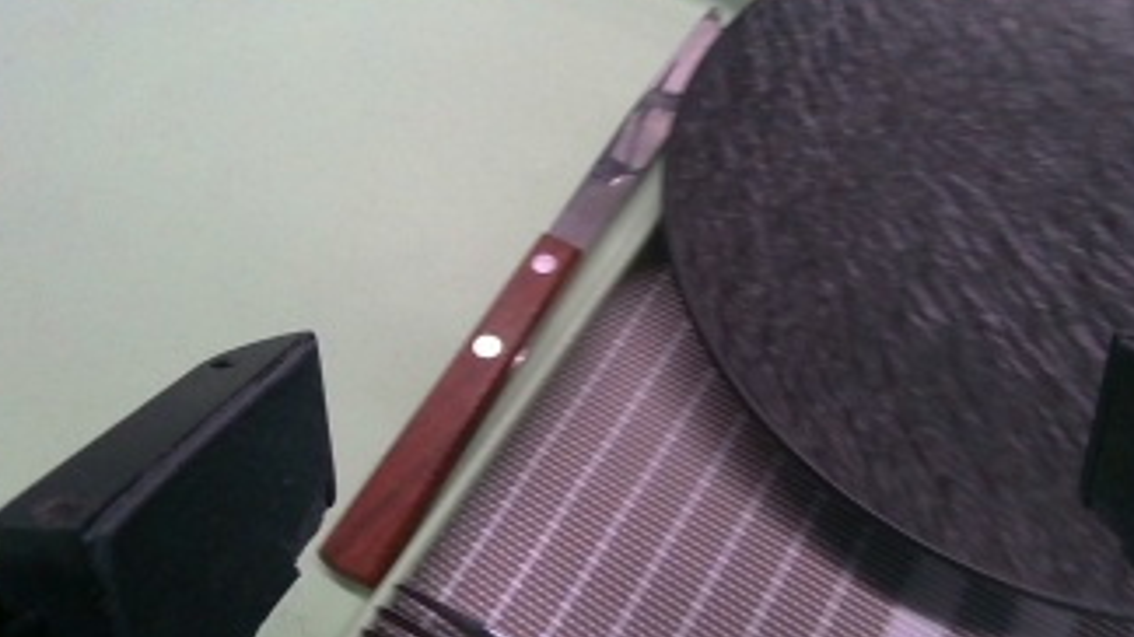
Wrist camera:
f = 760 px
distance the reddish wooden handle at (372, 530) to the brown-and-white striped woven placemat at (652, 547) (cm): 6.6
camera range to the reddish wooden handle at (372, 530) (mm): 179
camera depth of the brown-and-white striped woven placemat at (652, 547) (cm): 17.8
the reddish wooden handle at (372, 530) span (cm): 10.1
